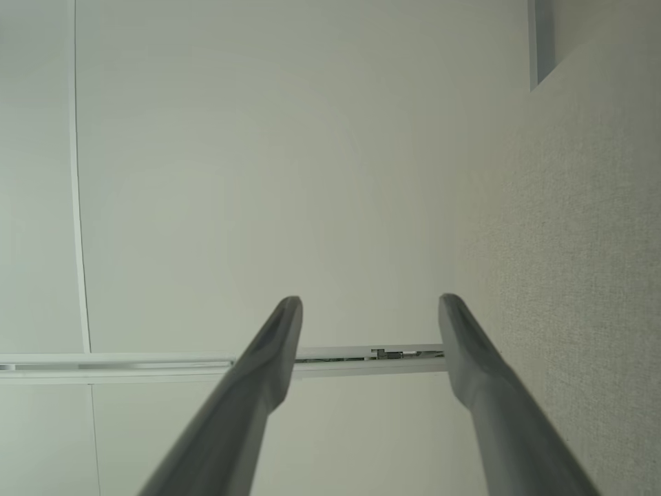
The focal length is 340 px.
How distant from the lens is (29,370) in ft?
3.106

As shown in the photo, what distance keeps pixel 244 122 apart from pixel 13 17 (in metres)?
0.707

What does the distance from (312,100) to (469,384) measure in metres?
0.885

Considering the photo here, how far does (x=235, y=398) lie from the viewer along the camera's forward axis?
0.239 ft

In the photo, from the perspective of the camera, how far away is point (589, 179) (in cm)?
21.2

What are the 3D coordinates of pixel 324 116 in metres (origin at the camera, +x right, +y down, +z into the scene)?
(-0.014, -0.333, 0.856)

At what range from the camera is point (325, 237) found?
0.856 m

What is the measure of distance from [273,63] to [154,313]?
2.323 ft

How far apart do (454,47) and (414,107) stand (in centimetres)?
18.5

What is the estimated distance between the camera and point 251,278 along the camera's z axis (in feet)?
2.887

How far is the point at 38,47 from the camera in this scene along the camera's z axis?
0.935 m

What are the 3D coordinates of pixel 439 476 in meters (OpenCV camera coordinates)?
(0.261, 0.549, 0.781)

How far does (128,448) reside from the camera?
0.904m

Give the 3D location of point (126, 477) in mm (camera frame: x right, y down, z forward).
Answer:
(-521, 588, 898)

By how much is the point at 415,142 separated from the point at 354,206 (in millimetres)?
222

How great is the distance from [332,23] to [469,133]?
451 mm

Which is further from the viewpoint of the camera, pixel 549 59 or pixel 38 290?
pixel 38 290

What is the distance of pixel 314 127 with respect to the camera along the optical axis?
0.859 meters

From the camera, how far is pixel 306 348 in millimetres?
836
